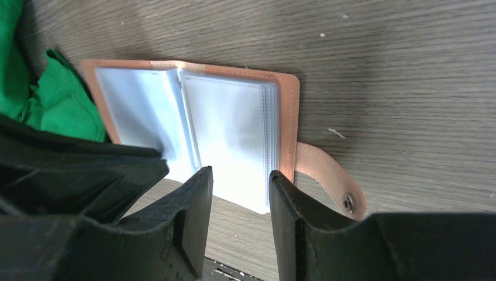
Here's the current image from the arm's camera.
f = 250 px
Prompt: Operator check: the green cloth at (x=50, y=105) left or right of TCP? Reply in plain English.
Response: That's left.

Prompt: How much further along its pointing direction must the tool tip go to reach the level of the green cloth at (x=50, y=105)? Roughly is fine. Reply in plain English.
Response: Looks like 125 mm.

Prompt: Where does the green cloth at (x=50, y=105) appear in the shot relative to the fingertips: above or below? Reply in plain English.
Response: In the shot, the green cloth at (x=50, y=105) is above the fingertips.

